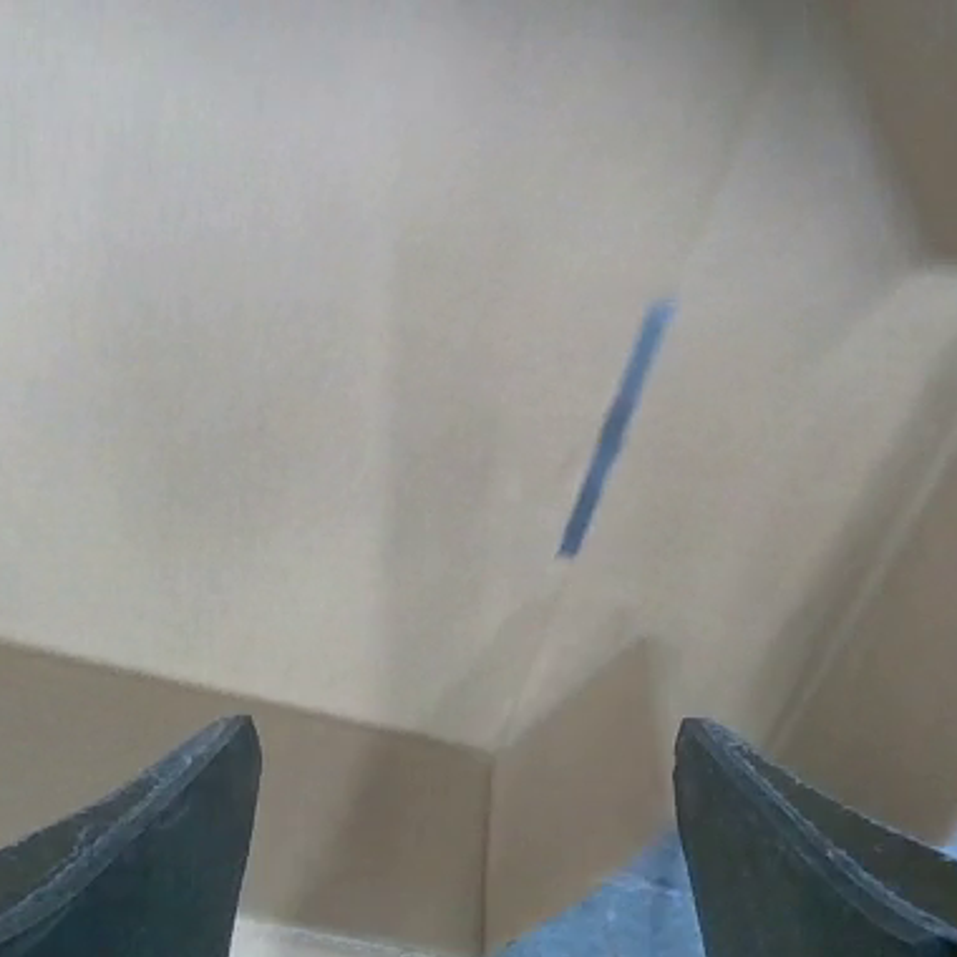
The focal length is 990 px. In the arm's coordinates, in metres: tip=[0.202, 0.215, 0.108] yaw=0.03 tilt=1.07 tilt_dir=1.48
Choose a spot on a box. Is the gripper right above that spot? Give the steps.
Box: pixel (180, 328)
Going straight down, the gripper lands at: (383, 764)
Gap right in the image ≈ -0.048 m
Gap up in the image ≈ 0.085 m
Image right, in the arm's axes = (cos(yaw), sin(yaw)) = (cos(0.03), sin(0.03)) = (1.000, 0.030)
Image up, in the arm's axes = (-sin(yaw), cos(yaw)) = (-0.030, 1.000)
Move = gap right * image right + gap up * image up = -0.048 * (1.000, 0.030) + 0.085 * (-0.030, 1.000) = (-0.051, 0.084) m
Goal = tip + move = (0.202, 0.215) + (-0.051, 0.084) = (0.151, 0.299) m
Length of the move = sqrt((-0.051)^2 + 0.084^2) = 0.098 m
Lined up (within 0.02 m)? 0.098 >= 0.02, so no
